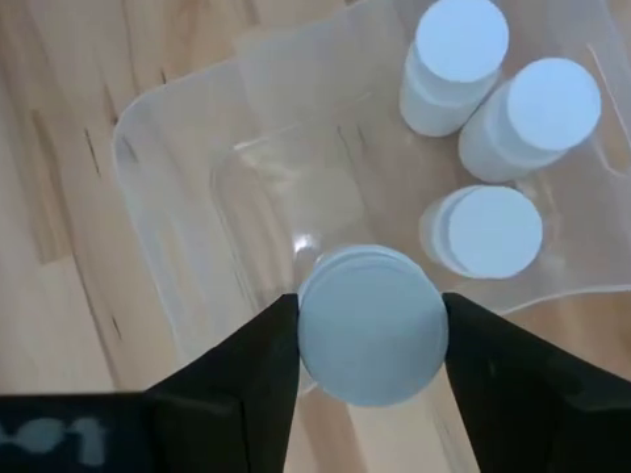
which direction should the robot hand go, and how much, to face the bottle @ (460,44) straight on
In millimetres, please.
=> right: 37 and up: 71
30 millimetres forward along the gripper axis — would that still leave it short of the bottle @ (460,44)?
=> Yes.
